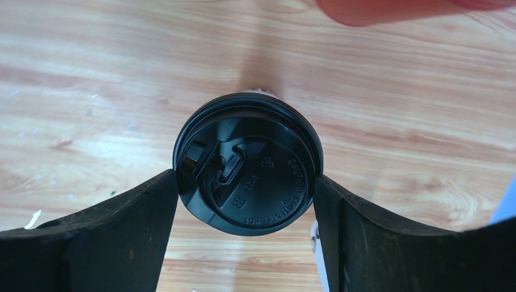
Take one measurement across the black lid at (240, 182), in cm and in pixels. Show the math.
Physical span ≈ 8.4 cm
Opposite edges: (225, 231), (268, 96)
Apparent span = √((268 − 225)² + (231 − 96)²) = 142 px
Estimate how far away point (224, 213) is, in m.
0.15
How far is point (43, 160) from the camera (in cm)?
25.7
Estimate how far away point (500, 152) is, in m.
0.30
